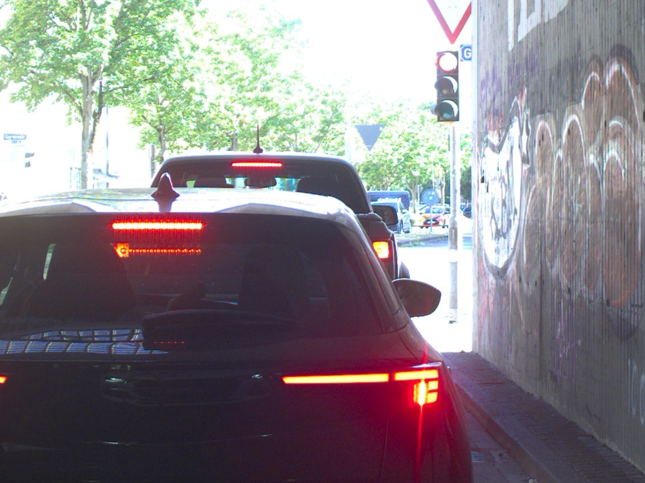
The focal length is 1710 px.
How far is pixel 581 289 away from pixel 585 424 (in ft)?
2.82

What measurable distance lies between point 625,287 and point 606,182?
29.4 inches

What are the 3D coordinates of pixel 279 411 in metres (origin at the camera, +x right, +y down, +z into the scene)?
(-0.11, 0.43, 4.33)

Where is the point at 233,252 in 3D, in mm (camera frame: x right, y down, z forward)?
(-245, 30, 4712)

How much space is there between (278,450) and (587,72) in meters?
6.72

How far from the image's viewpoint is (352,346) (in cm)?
451

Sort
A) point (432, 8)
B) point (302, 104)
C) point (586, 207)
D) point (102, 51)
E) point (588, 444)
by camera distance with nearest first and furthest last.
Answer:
1. point (588, 444)
2. point (586, 207)
3. point (432, 8)
4. point (102, 51)
5. point (302, 104)

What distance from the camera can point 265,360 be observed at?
4.40 m

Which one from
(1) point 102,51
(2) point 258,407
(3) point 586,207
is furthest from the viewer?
(1) point 102,51

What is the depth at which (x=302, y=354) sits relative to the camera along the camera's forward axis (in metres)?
4.50

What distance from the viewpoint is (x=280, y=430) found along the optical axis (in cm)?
428

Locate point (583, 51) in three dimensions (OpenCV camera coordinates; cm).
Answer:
(165, -120, 1082)

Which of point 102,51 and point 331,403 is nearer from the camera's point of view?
point 331,403

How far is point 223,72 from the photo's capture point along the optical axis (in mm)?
61162

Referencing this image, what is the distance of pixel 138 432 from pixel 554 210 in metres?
8.10

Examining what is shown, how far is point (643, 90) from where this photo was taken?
9044 mm

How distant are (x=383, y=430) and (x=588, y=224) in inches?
257

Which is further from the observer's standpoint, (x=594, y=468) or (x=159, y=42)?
(x=159, y=42)

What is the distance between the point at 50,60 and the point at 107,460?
163ft

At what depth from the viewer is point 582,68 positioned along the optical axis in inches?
427

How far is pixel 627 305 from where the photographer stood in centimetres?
942

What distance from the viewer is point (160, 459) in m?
4.33
